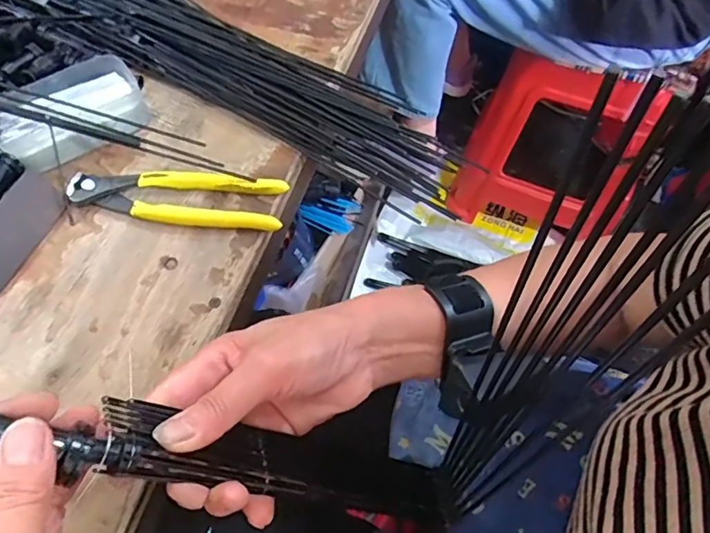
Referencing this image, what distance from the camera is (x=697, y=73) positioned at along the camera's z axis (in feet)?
2.765

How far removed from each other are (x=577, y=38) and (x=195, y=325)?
0.795 m

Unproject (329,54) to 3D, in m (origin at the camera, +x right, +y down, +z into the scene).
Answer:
(-0.026, -0.211, 0.512)

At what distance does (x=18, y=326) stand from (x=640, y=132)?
3.301 ft

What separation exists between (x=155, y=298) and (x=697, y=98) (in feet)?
3.208

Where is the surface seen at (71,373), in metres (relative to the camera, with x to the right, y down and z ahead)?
(-0.188, 0.071, 0.341)

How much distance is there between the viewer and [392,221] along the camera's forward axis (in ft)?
4.303

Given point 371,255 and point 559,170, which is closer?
point 371,255

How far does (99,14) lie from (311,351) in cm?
43.7

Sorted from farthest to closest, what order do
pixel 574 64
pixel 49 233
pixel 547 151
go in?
pixel 547 151
pixel 574 64
pixel 49 233

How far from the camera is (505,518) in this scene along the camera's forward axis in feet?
1.178

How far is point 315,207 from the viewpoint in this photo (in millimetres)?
1035

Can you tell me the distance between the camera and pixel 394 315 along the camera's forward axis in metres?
0.297

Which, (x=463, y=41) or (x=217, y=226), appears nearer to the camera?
(x=217, y=226)

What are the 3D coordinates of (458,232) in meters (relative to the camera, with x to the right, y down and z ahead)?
(0.259, -0.086, 1.287)

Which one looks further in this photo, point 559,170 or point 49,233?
point 559,170

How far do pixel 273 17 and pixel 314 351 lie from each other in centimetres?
42.6

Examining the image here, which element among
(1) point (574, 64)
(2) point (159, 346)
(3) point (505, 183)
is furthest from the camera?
(3) point (505, 183)

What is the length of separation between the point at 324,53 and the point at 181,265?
26.4 centimetres

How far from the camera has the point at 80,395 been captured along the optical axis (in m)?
0.330

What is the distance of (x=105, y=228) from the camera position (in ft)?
1.316

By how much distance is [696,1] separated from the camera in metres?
0.764

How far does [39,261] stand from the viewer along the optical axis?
382 mm
